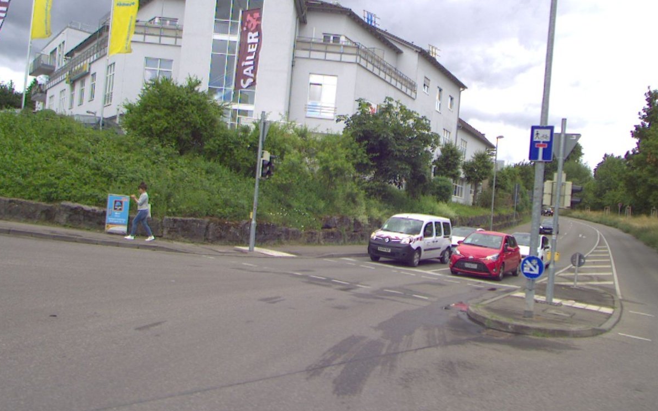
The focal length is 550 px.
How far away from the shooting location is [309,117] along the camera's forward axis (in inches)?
1489

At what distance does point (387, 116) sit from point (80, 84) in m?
31.9

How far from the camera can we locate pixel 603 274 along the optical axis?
23.5 metres

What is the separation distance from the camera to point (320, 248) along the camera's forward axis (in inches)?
812

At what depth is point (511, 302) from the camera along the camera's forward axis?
12.2m

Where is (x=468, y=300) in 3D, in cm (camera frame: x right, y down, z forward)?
(320, 209, 1233)

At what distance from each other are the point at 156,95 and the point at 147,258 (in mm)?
11063

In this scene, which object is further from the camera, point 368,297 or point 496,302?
point 496,302

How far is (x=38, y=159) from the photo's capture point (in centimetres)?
1783

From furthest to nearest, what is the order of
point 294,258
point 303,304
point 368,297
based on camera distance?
1. point 294,258
2. point 368,297
3. point 303,304

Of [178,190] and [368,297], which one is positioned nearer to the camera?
[368,297]

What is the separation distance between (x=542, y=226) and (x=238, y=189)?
129 feet

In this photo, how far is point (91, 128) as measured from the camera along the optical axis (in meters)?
21.2

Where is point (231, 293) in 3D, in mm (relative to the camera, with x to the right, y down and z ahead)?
(-1640, 1434, 9322)

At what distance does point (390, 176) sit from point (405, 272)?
57.3ft

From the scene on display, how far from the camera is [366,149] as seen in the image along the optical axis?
98.7 ft

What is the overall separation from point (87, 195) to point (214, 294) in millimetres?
10227

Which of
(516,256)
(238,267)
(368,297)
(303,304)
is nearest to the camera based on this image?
(303,304)

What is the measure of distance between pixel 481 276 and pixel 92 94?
38760 mm

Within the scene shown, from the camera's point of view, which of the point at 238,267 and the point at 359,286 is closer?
the point at 359,286

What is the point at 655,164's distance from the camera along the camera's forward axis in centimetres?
3081

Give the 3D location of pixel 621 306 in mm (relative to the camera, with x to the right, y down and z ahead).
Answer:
(7559, 2513, 13745)

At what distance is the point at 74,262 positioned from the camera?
418 inches
